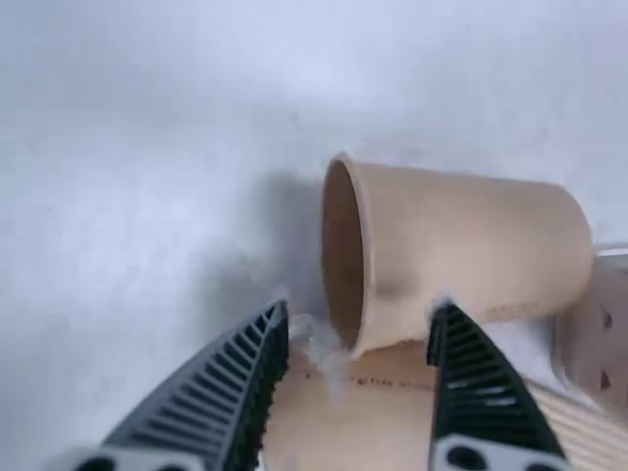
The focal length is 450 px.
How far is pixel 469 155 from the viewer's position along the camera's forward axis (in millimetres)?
191

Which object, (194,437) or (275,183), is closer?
(194,437)

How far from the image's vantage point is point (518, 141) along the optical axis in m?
0.195

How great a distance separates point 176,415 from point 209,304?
0.104 m

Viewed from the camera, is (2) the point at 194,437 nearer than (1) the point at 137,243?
Yes

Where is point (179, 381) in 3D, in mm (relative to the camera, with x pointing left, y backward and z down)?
(27, -97, 33)

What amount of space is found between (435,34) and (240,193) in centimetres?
10.3

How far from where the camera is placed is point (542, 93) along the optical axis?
0.625 ft

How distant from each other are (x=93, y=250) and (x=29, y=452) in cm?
10.4

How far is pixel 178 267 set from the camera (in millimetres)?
187

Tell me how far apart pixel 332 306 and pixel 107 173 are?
0.106 meters

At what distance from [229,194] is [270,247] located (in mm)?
28

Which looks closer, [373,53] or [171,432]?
[171,432]

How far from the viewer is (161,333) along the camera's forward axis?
0.633 ft

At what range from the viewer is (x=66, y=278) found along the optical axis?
185 millimetres

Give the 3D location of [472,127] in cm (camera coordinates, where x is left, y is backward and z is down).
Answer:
(-7.3, -19.4, -4.4)

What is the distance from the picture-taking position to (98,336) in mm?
192

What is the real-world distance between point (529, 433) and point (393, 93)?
0.143m

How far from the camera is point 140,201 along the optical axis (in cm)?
18.0

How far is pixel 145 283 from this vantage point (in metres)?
0.187

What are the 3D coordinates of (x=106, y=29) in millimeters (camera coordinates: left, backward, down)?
(75, -170, -76)
